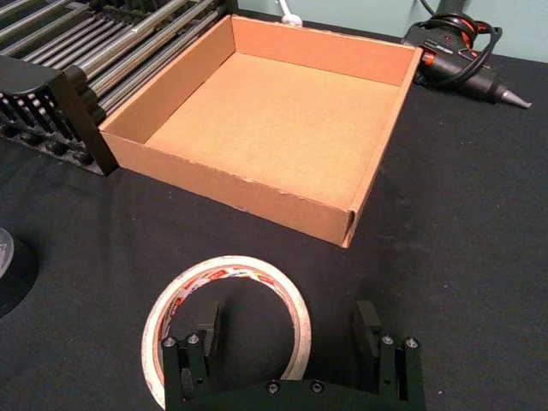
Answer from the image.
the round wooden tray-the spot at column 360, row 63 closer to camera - Not visible
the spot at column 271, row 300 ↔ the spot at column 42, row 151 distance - 242 mm
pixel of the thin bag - No thin bag visible
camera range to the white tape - 210 mm
